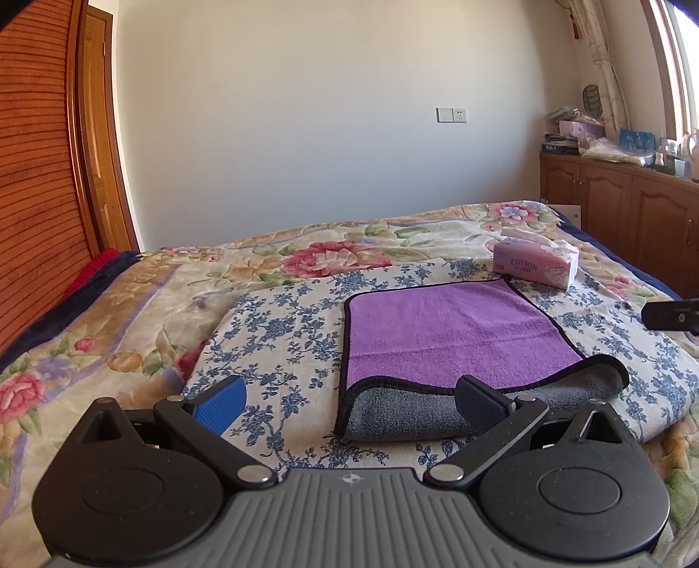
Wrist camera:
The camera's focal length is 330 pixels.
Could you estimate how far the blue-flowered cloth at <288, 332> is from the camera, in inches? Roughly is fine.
Looks like 18 inches.
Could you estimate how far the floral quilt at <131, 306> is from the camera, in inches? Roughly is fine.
Looks like 23 inches.
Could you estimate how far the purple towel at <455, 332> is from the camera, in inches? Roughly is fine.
Looks like 16 inches.
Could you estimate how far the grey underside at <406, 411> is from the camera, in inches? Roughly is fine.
Looks like 10 inches.
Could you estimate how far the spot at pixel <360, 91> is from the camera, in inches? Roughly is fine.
Looks like 58 inches.
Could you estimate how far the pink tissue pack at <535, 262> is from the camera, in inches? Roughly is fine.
Looks like 20 inches.
